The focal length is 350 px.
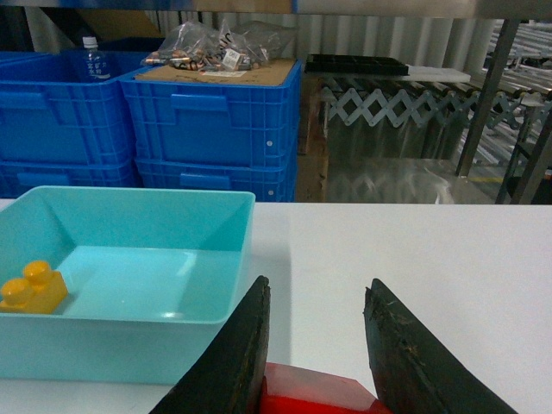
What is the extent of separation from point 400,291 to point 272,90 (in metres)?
0.398

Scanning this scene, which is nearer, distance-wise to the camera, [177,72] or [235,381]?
[235,381]

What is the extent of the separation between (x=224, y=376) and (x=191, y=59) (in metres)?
0.854

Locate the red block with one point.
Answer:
[319, 392]

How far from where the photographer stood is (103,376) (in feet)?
1.084

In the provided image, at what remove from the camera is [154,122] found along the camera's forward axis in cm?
67.0

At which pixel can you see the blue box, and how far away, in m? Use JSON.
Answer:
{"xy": [219, 260], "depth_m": 0.505}

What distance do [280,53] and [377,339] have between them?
0.948 meters

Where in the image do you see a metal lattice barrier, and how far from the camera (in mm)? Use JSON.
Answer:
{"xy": [388, 112], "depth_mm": 1513}

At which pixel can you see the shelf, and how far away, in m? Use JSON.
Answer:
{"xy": [485, 96], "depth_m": 1.239}

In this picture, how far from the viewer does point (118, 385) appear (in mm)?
339

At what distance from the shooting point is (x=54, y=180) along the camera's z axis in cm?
68.7

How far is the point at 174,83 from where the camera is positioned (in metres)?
0.629

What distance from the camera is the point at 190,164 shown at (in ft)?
2.308

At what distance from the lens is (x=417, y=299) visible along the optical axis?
464 mm

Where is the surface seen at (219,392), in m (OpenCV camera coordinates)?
(-0.011, 0.032, 0.062)

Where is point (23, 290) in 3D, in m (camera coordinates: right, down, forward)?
(-0.271, 0.080, 0.365)

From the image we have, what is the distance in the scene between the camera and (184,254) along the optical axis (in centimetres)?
51.6

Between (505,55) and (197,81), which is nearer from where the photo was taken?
(197,81)

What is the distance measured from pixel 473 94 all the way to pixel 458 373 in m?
1.712

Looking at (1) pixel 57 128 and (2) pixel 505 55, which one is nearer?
(1) pixel 57 128
